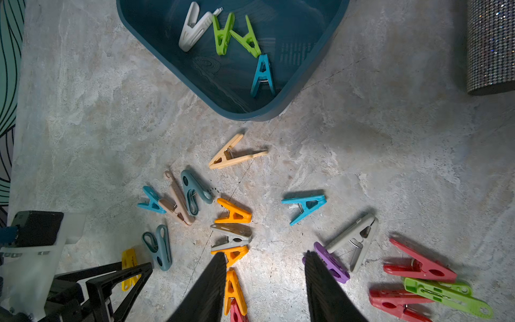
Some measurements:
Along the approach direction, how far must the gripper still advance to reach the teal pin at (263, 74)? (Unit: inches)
6.8 in
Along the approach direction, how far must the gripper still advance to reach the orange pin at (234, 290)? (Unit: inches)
2.8 in
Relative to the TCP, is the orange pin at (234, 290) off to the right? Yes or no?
no
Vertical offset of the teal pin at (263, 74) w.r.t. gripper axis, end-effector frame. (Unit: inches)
3.0 in up
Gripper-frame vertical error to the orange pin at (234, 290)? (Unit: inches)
5.9 in down
